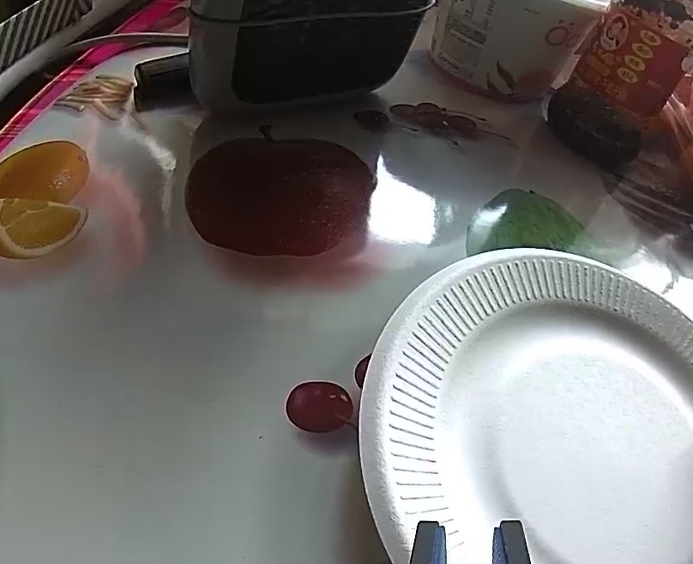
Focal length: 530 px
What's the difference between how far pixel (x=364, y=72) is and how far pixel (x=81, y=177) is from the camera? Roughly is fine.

Pixel (x=364, y=72) sits 4 cm further back.

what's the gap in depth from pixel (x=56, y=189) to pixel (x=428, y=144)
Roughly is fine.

About 5 cm further away.

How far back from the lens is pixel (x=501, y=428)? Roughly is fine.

16 cm or so.

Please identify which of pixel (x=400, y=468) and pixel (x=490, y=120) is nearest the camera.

The closer one is pixel (x=400, y=468).

